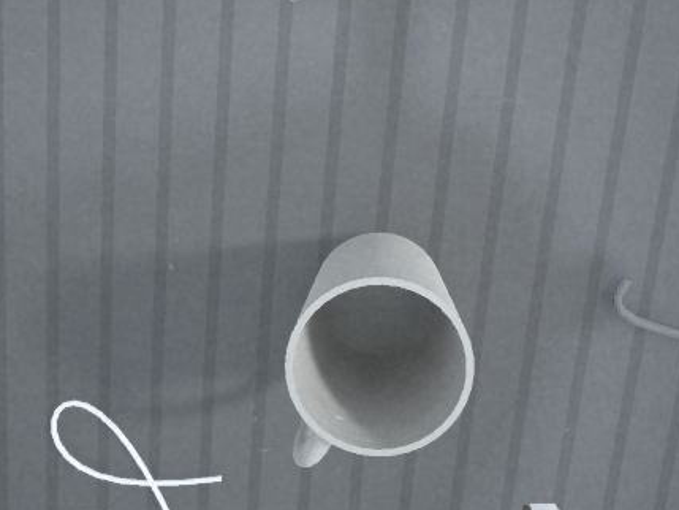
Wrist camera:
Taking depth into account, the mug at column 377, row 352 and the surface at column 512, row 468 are 4.4 inches apart.
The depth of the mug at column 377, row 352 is 13.2 inches.
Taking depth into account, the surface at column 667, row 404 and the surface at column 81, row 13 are 15.8 inches apart.
